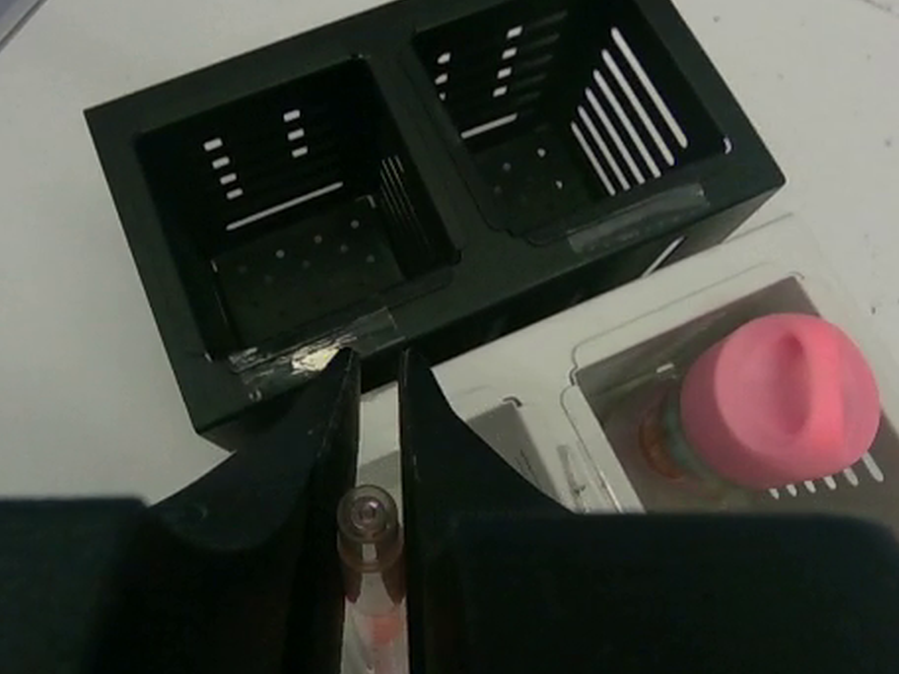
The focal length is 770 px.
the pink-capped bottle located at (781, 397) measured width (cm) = 4.2
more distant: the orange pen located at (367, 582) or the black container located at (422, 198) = black container
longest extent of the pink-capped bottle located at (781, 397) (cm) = 6.8
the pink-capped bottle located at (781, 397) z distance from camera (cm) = 18.4
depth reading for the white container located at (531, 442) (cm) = 20.1
